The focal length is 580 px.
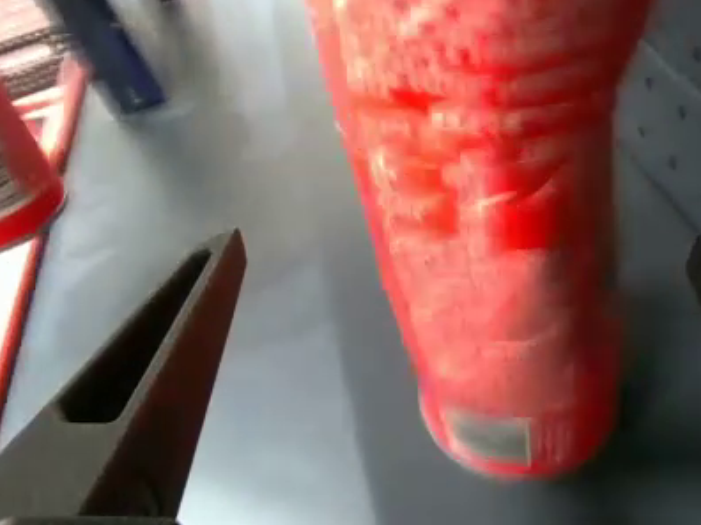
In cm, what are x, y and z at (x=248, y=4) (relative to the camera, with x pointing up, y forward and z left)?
(19.4, 45.0, 7.4)

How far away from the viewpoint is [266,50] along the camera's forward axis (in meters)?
0.397

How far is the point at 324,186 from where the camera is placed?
0.948 feet

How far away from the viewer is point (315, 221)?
27.3 centimetres

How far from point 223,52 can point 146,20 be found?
0.190 feet

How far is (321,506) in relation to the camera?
198mm

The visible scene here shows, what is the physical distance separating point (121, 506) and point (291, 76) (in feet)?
1.072

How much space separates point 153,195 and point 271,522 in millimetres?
183

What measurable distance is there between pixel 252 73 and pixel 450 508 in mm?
292

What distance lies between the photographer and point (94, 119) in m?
0.381

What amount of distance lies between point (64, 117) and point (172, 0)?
15.8cm

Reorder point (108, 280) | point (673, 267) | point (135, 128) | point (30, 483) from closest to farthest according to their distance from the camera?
1. point (30, 483)
2. point (673, 267)
3. point (108, 280)
4. point (135, 128)

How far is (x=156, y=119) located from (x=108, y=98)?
0.039 m

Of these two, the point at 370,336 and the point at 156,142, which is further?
the point at 156,142

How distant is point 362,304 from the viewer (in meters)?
0.239

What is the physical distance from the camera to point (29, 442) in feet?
0.250

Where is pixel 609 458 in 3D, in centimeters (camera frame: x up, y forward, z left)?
(-6.5, 17.9, -8.5)

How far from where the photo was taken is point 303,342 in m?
0.234

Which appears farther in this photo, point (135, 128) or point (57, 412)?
point (135, 128)

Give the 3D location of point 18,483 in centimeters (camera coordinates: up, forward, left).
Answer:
(-2.5, 7.1, 3.7)

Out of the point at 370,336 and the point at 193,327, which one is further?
the point at 370,336

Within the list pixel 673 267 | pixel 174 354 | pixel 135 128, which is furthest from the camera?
pixel 135 128

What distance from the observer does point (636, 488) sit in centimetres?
17.0
